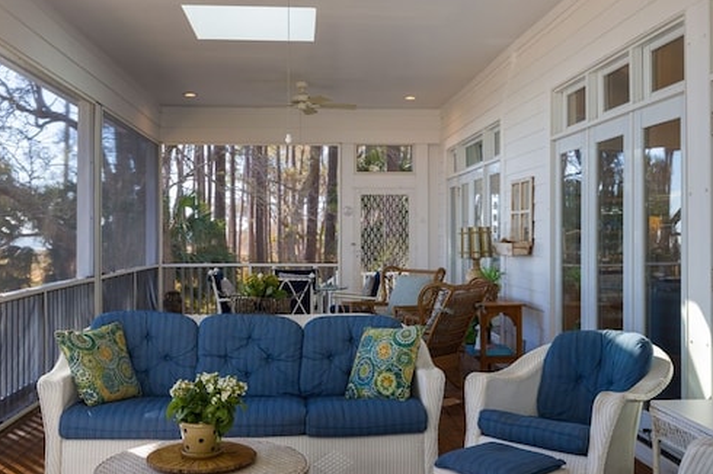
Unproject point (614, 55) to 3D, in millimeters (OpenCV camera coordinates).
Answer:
(1707, -1198, 4766)

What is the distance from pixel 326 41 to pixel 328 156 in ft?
13.8

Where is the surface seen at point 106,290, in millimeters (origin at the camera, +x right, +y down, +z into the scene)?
(-2566, 546, 7358)

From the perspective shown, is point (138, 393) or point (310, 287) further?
point (310, 287)

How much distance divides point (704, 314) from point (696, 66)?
1272mm

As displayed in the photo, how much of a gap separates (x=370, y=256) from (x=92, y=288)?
442 centimetres

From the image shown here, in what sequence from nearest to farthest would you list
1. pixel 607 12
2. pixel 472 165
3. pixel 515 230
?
pixel 607 12, pixel 515 230, pixel 472 165

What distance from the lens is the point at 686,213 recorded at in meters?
3.86

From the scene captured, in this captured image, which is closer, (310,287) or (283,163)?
(310,287)

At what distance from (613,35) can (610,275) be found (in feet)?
5.23

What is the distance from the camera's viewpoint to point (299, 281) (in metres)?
7.61

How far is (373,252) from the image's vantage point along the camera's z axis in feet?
33.8

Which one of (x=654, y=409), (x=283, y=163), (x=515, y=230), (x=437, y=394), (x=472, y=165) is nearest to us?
(x=654, y=409)

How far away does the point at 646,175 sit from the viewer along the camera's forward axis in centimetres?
439

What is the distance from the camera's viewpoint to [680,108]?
3961 mm

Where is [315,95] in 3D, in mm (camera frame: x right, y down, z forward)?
(-526, -1797, 9070)

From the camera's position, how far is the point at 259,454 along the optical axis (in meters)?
2.88

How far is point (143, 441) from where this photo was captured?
3.46 m

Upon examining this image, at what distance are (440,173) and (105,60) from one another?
16.5ft

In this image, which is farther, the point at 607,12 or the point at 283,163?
the point at 283,163

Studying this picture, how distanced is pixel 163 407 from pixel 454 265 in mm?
6644

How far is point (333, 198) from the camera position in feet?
34.8

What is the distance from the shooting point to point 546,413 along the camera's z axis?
3.63 meters
